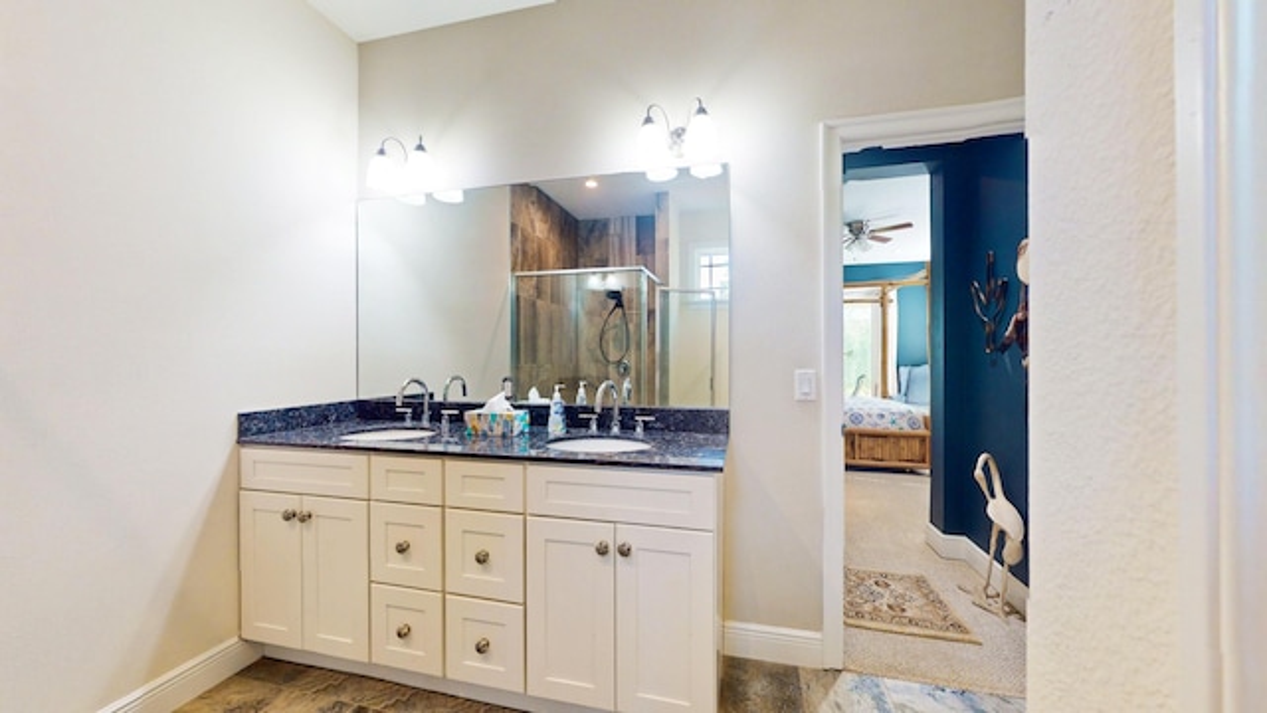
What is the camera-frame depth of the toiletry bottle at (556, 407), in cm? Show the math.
Edge pixels: (555, 384), (558, 436)
Actual size across the view ≈ 22.0 cm
Size in pixels = √((558 − 555)² + (436 − 384)²) = 52 px
Focal length ≈ 530 px
Distance from the camera = focal length × actual size ÷ size in pixels = 530 × 22.0 ÷ 52 = 224.2 cm
